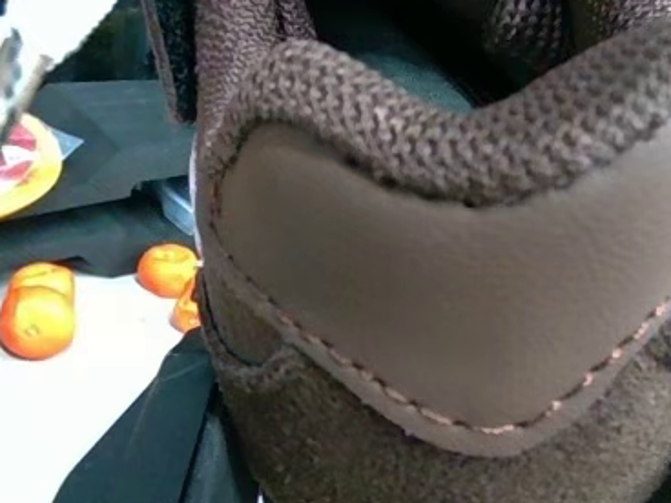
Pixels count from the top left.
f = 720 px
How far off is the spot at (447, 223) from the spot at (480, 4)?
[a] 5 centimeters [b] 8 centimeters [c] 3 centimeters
[c] 3 centimeters
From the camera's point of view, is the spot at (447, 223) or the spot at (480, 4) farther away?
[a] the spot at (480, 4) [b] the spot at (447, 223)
[a] the spot at (480, 4)
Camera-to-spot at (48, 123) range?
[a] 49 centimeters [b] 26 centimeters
[a] 49 centimeters
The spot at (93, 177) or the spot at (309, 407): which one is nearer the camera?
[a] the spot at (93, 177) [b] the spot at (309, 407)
[b] the spot at (309, 407)
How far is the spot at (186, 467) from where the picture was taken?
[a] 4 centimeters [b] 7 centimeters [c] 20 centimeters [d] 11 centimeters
[b] 7 centimeters
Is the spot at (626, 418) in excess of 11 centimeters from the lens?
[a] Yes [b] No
[b] No
